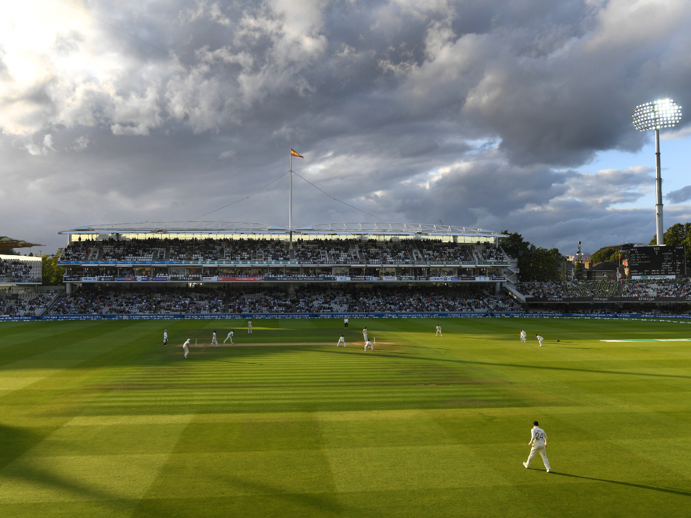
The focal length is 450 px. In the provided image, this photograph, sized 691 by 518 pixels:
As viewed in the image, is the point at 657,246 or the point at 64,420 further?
the point at 657,246

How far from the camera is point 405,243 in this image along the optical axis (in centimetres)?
7012

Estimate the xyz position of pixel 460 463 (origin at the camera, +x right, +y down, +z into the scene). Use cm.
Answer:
(290, 517, 1146)

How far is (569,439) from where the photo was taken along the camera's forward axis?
1324 cm

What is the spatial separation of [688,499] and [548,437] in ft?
12.7

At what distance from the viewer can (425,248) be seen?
69835 mm

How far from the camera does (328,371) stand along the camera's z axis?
2187cm

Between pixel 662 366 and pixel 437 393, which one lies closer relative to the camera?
pixel 437 393

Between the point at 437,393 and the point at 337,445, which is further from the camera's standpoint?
the point at 437,393

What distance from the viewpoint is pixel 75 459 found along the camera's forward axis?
11.4 meters

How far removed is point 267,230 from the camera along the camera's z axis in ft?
208

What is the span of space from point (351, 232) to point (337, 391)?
47.2 meters

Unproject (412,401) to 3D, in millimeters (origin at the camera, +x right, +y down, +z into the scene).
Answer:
(2516, 5335, 17003)

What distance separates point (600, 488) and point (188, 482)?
925cm

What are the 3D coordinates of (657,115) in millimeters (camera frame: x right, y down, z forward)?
(38018, -17474, 56199)

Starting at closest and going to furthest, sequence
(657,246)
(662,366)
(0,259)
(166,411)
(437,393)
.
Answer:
(166,411)
(437,393)
(662,366)
(657,246)
(0,259)

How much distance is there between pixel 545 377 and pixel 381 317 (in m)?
34.3

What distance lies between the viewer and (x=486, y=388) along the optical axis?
19090 mm

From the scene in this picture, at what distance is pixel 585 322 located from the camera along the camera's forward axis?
49.4m

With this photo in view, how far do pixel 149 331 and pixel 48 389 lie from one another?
20.8 meters

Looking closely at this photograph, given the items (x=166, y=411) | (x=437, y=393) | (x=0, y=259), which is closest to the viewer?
(x=166, y=411)

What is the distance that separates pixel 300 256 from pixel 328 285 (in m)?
5.90

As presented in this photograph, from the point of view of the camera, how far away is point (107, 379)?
20.0 metres
